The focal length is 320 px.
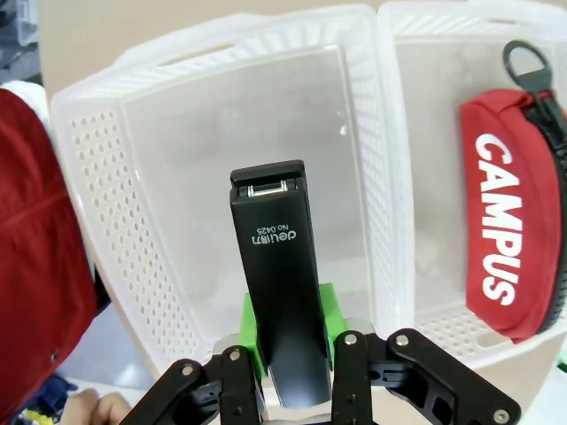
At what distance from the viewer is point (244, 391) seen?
0.087 metres

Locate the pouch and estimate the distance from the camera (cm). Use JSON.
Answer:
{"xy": [505, 240], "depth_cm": 22.0}

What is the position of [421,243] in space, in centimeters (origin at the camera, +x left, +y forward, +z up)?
(-12.3, 27.0, -2.3)

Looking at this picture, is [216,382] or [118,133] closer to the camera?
[216,382]

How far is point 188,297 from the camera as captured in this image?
1.000 ft

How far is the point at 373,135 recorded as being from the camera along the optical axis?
19.9 centimetres

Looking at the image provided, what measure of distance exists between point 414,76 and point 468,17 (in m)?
0.071

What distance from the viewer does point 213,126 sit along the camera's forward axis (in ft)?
0.790

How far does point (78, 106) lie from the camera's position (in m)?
0.184

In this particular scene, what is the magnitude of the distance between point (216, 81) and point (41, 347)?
0.343m

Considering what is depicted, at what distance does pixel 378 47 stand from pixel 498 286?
0.734 feet

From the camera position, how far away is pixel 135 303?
0.771ft

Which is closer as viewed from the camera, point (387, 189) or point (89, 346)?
point (387, 189)

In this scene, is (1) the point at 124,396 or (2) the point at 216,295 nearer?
(2) the point at 216,295

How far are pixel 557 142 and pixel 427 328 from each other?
0.696 feet

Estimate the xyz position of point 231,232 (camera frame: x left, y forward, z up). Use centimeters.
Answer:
(4.5, 27.5, -1.3)

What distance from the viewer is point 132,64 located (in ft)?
0.516

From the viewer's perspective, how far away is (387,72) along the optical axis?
155 mm

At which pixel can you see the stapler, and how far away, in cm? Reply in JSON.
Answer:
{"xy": [277, 275], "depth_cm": 11.5}
